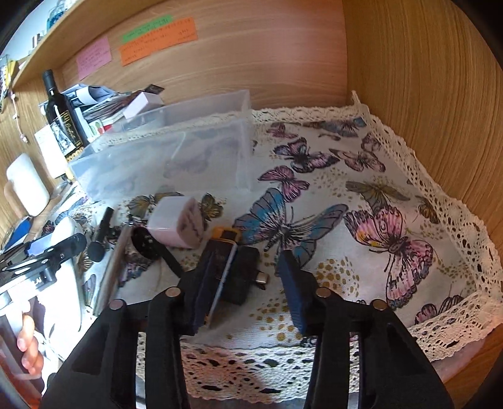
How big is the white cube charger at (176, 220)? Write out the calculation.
Real size: about 3.9 cm
Endpoints: (173, 247), (179, 196)
Size in the image = sqrt((179 - 173)^2 + (247 - 196)^2) = 51 px
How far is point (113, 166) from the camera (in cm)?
18.2
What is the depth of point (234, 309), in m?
0.11
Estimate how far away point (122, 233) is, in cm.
15.6
